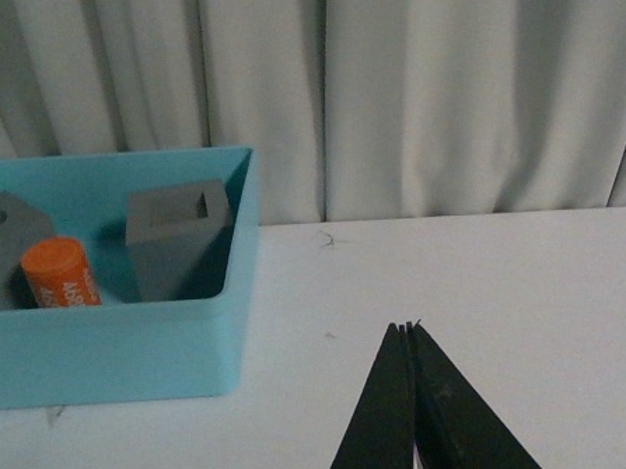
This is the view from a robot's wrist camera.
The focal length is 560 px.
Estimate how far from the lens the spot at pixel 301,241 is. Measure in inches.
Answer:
approx. 23.8 in
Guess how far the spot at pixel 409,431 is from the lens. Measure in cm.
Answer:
approx. 7.3 cm
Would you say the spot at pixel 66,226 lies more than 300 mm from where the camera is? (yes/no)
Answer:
yes
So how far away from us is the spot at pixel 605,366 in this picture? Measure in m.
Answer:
approx. 0.442 m
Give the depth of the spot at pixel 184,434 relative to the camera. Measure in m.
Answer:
approx. 0.413 m
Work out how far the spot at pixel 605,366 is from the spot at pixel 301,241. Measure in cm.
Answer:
approx. 31.3 cm
